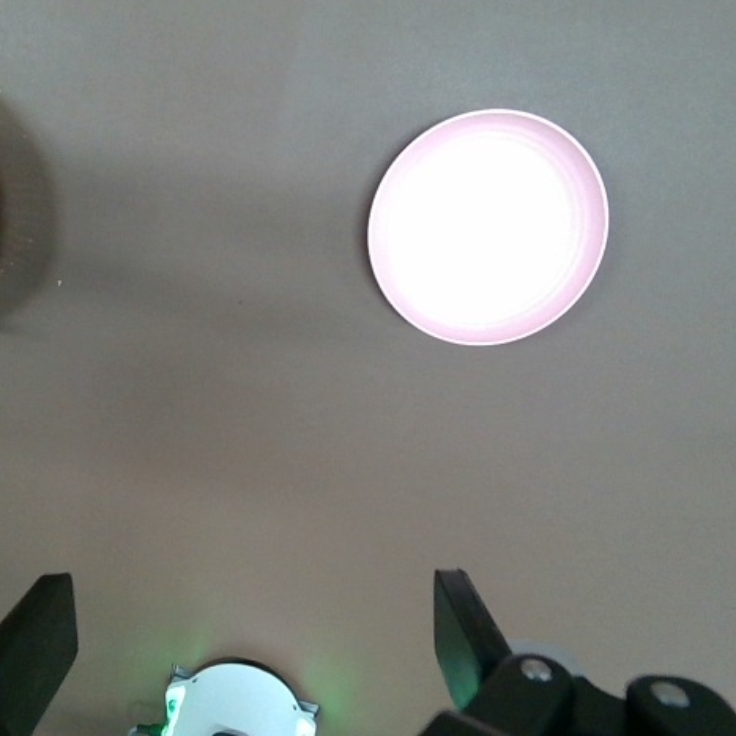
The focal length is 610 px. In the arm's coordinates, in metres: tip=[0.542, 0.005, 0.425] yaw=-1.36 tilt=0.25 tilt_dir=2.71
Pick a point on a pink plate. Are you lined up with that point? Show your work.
Pink plate: pixel (489, 227)
Going straight down, the gripper lands at: (348, 283)
Gap right in the image ≈ 0.120 m
Gap up in the image ≈ 0.053 m
Image right, in the arm's axes = (cos(yaw), sin(yaw)) = (cos(-1.36), sin(-1.36)) = (0.209, -0.978)
Image up, in the arm's axes = (-sin(yaw), cos(yaw)) = (0.978, 0.209)
Move = gap right · image right + gap up · image up = 0.120 · (0.209, -0.978) + 0.053 · (0.978, 0.209) = (0.077, -0.106) m
New position = tip + move = (0.542, 0.005) + (0.077, -0.106) = (0.619, -0.101) m
Distance to move = √(0.077² + (-0.106)²) = 0.131 m
Lined up (within 0.02 m)? 0.131 ≥ 0.02, so no
